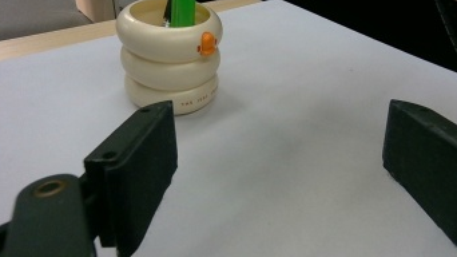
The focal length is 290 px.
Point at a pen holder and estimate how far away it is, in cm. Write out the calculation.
Location: (170, 55)
Endpoints: (120, 51), (219, 60)
Size in the image = sqrt((219 - 120)^2 + (60 - 51)^2) = 99 px
True size ≈ 9.7 cm
Distance from the camera = focal length * true size / size in the image = 290 * 9.7 / 99 = 28.4 cm
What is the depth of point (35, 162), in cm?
23.9
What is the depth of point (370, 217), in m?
0.246
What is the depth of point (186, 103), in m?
0.297
